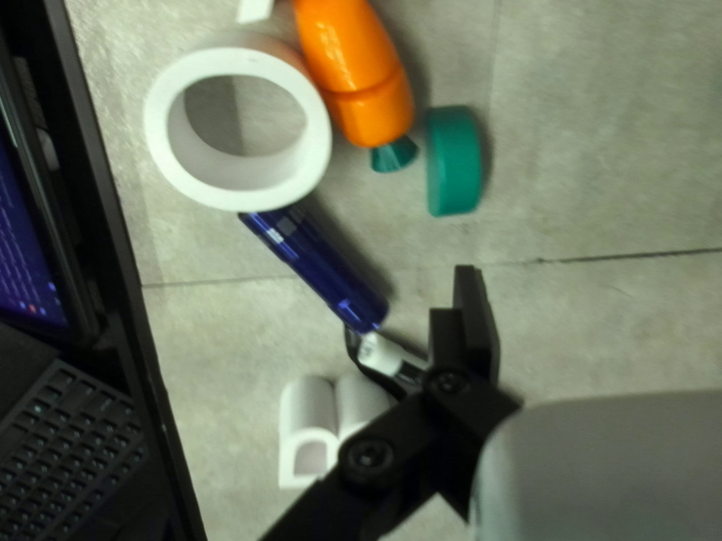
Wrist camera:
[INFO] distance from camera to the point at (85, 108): 0.23 m
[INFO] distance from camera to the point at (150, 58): 0.22 m
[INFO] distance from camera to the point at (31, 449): 0.54 m
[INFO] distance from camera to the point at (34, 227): 0.24 m
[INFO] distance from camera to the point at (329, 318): 0.30 m
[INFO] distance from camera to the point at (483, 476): 0.07 m
